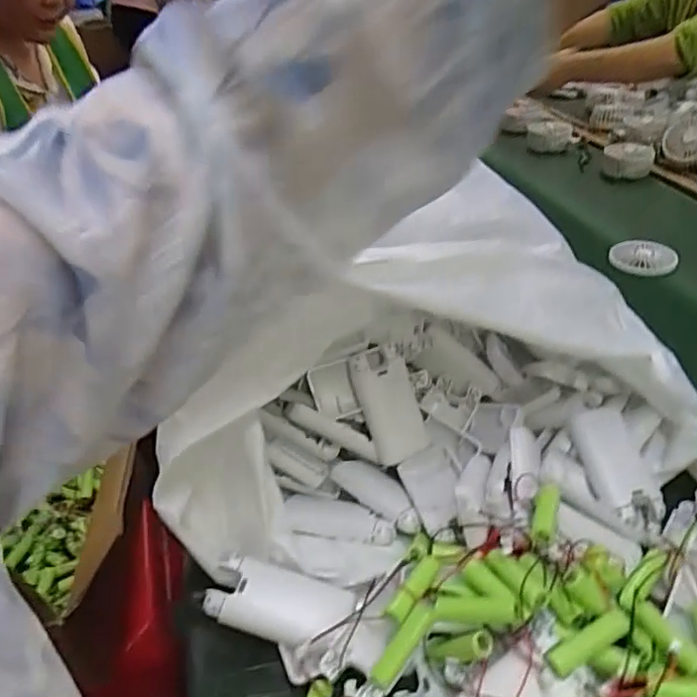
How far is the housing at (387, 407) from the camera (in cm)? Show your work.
Edge pixels: (363, 352), (401, 463)
Real span ≈ 9.6 cm
Span in the image = √((401 - 363)² + (463 - 352)²) = 117 px
Focal length ≈ 590 px
Depth = focal length × real span / span in the image = 590 × 9.6 / 117 = 48.4 cm
